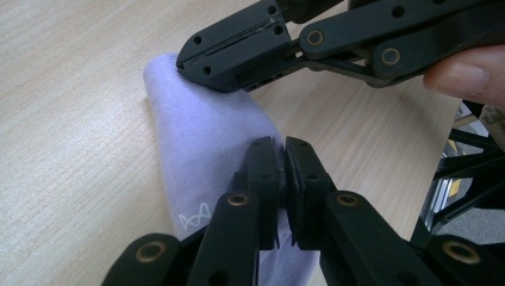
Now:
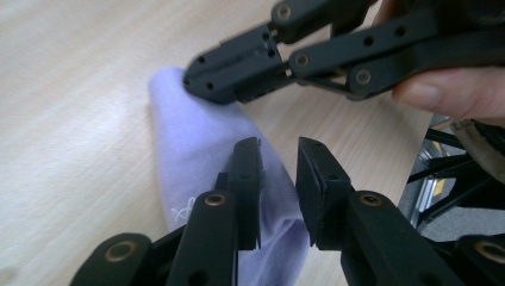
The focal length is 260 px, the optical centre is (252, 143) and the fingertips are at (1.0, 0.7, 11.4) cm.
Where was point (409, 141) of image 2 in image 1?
[432, 139]
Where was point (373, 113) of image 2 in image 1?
[393, 108]
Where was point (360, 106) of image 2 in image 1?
[379, 100]
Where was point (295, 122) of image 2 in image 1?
[309, 117]
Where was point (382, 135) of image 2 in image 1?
[404, 132]
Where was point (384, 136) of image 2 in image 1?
[405, 133]
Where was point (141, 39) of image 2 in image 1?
[138, 26]
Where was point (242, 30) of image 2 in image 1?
[245, 7]
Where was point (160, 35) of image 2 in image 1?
[159, 21]
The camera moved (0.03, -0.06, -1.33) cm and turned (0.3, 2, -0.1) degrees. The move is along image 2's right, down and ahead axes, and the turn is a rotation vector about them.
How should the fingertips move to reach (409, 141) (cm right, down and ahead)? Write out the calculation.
In image 1: (432, 139)
Lens distortion: small, but the shift is too small to rely on once the turn is undone
Estimated depth ≈ 20.8 cm
Right of the camera = (x - centre x) · depth / focal length = (409 - 252) · 20.8 / 260 = 12.6 cm
Down from the camera = (y - centre y) · depth / focal length = (141 - 143) · 20.8 / 260 = -0.2 cm
Offset = (right, down, depth) - fingertips = (12.6, -0.2, 20.8) - (1.0, 0.7, 11.4) = (11.6, -0.9, 9.4) cm
Between the fingers? no
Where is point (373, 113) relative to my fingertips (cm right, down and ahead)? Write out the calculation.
In image 1: (393, 108)
Lens distortion: small
Corrected for the turn = (393, 108) rotated by (-0.3, -2, 0.1) degrees = (381, 110)
Shift in x = 381 - 373 = 8 px, too small to triangulate
Estimated depth ≈ 19.6 cm
Right of the camera = (x - centre x) · depth / focal length = (373 - 252) · 19.6 / 260 = 9.1 cm
Down from the camera = (y - centre y) · depth / focal length = (113 - 143) · 19.6 / 260 = -2.3 cm
Offset = (right, down, depth) - fingertips = (9.1, -2.3, 19.6) - (1.0, 0.7, 11.4) = (8.1, -3.0, 8.2) cm
Between the fingers? no
